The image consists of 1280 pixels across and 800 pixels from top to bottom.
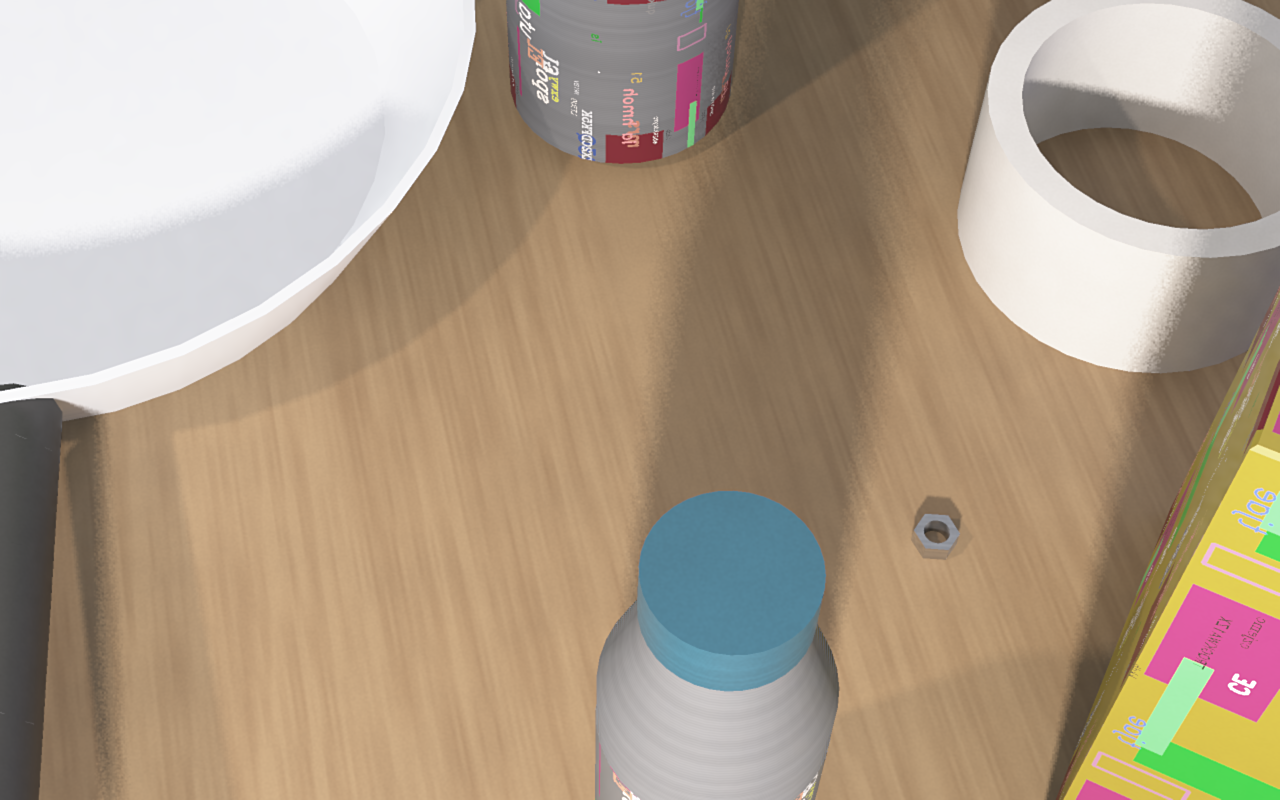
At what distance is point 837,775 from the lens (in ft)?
1.414

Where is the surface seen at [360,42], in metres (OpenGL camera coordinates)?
(-0.080, 0.102, -0.549)

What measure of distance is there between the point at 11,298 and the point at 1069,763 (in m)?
0.288

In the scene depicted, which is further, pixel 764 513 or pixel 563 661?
pixel 563 661

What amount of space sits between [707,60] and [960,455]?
123mm

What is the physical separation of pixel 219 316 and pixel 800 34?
18.9 centimetres

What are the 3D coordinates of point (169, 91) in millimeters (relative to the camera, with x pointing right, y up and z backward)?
(-132, 86, -536)

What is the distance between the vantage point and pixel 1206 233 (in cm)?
45.9

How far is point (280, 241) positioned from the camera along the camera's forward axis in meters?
0.508

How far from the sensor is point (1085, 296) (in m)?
0.477

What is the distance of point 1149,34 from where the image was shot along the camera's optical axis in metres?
0.512

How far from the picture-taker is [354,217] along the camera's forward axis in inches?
20.18

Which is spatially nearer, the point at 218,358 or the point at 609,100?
the point at 218,358

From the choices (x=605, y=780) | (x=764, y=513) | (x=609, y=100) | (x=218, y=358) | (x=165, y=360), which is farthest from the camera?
(x=609, y=100)

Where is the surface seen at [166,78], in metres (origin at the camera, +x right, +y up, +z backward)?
(-0.133, 0.090, -0.539)

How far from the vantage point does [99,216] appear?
51.1cm

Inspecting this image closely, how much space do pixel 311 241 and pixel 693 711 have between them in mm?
233

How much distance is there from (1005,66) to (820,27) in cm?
8.7

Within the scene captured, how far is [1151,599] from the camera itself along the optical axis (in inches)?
14.97

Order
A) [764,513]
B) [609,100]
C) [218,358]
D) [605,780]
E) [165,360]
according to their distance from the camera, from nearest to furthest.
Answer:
[764,513] → [605,780] → [165,360] → [218,358] → [609,100]

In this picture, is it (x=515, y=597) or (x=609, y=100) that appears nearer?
(x=515, y=597)

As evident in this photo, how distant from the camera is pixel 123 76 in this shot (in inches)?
21.23

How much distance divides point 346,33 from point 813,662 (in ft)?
0.965
